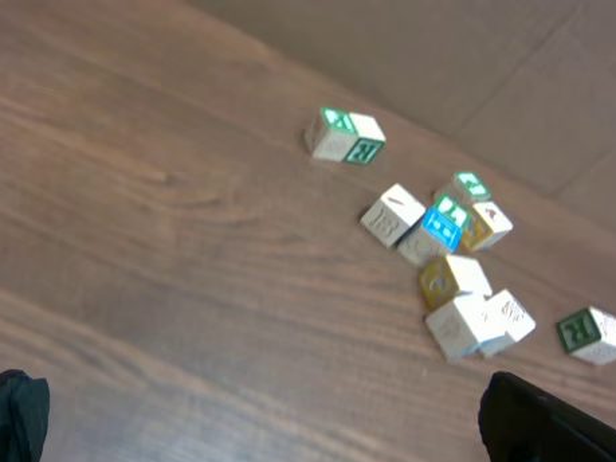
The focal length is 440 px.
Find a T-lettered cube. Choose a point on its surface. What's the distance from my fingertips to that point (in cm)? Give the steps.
Where the fingertips would meet: pixel (244, 397), depth ≈ 9.5 cm
T-lettered cube: pixel (593, 337), depth ≈ 32.1 cm
Ahead = object depth - fingertip depth = 32.1 - 9.5 = 22.6 cm
Right of the fingertips ≈ 25.8 cm
Down from the fingertips ≈ 3.7 cm
Straight-line distance = √(ahead² + right² + down²) = √(22.6² + 25.8² + 3.7²) = 34.5 cm
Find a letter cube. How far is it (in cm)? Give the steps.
Position in the image: (397, 210)
Opposite edges: (375, 234), (411, 195)
Size in pixels = √((411 - 375)² + (234 - 195)²) = 53 px
Physical size ≈ 4.0 cm
Depth = focal length × physical size / size in pixels = 440 × 4.0 / 53 = 33.2 cm
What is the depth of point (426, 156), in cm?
45.0
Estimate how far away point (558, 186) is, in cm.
50.7
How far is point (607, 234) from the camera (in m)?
0.50
